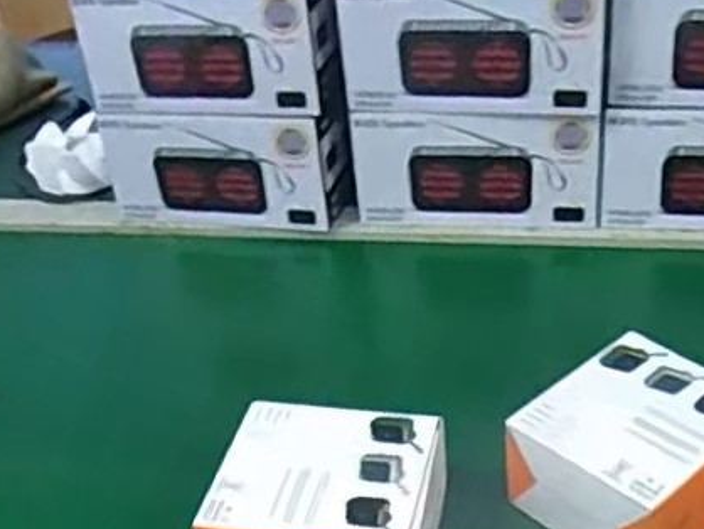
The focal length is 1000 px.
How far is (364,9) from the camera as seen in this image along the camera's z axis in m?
0.736

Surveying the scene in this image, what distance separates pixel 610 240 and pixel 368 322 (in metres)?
0.208

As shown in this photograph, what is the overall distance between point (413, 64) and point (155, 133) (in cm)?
22.2

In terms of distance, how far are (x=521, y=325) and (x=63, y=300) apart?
0.396 m

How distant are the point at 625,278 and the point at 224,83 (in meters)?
0.364

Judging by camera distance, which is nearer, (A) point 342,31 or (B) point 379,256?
(A) point 342,31

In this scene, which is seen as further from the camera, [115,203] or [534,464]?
[115,203]

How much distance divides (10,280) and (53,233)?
0.055 meters

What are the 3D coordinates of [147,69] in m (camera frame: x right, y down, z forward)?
(-0.159, -0.151, 0.793)

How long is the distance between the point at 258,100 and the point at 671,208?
327mm

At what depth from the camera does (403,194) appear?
806 millimetres

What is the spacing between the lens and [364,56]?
753 millimetres

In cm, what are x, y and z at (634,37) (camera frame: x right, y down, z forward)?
(19.7, -15.8, 70.5)

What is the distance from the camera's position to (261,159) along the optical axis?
80.8 cm

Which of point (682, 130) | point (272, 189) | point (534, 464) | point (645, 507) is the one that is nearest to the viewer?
point (645, 507)

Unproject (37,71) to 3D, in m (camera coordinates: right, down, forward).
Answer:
(-0.339, -0.207, 1.101)

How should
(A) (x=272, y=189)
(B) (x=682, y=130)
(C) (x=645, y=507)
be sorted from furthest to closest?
(A) (x=272, y=189) > (B) (x=682, y=130) > (C) (x=645, y=507)

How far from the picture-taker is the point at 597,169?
0.759 m

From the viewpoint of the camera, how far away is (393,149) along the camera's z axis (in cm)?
78.4

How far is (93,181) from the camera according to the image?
92.2 cm

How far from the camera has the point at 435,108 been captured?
2.500 ft

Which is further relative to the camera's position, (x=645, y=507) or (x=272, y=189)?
(x=272, y=189)

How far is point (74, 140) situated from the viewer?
94.4cm
